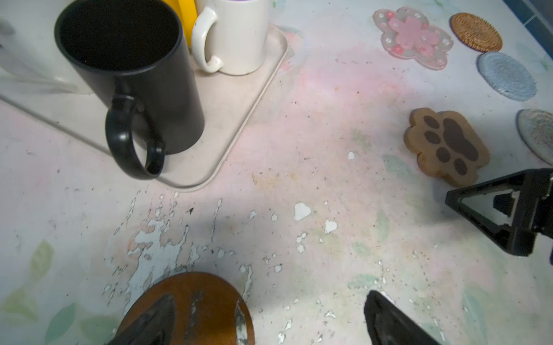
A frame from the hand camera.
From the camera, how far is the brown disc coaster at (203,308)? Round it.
approximately 16 cm
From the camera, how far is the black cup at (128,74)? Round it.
approximately 12 cm
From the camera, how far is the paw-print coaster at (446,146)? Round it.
approximately 28 cm
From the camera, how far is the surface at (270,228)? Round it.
approximately 20 cm
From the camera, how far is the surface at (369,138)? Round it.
approximately 26 cm
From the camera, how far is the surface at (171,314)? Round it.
approximately 9 cm
